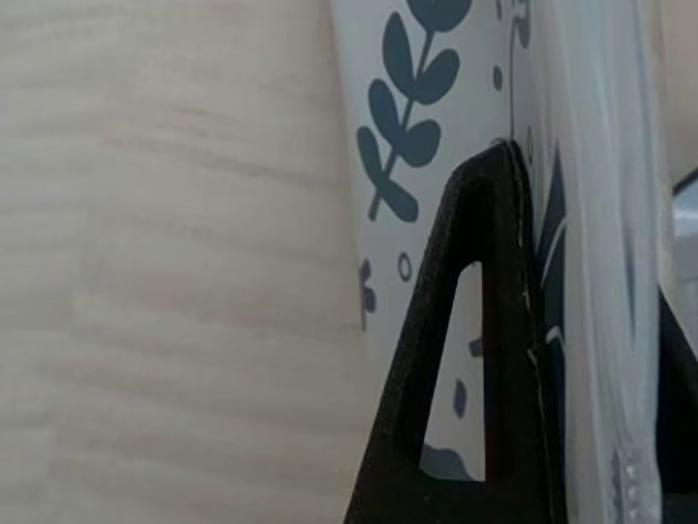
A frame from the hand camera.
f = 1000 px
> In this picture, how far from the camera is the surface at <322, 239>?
roughly 8.4 inches
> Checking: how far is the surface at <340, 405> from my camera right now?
roughly 8.1 inches
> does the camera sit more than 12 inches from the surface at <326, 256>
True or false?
false
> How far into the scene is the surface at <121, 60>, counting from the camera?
roughly 9.1 inches
